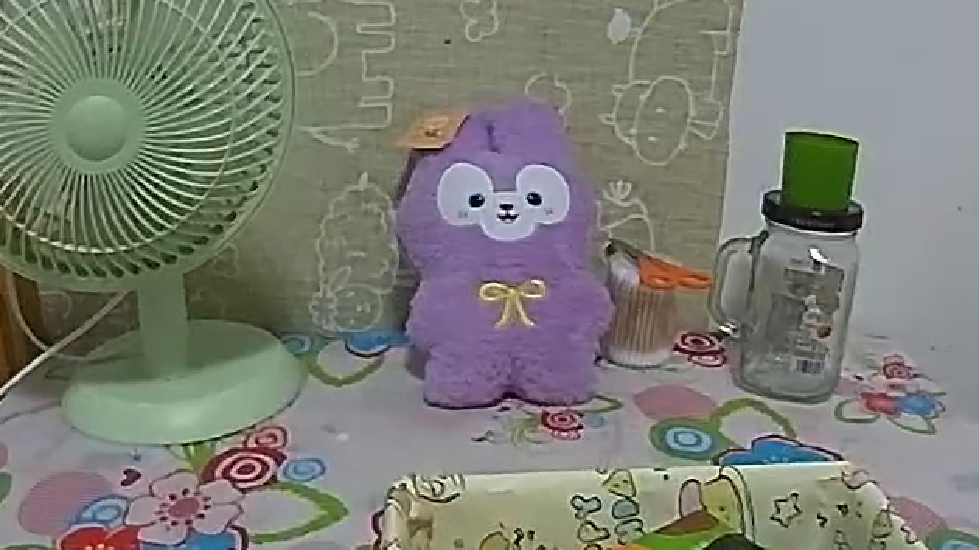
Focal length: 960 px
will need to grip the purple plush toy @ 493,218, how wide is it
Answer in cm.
12.4 centimeters
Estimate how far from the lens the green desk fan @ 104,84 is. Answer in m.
0.430 meters
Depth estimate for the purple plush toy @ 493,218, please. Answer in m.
0.630 meters
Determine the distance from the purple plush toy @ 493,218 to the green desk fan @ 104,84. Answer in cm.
27.7 centimeters
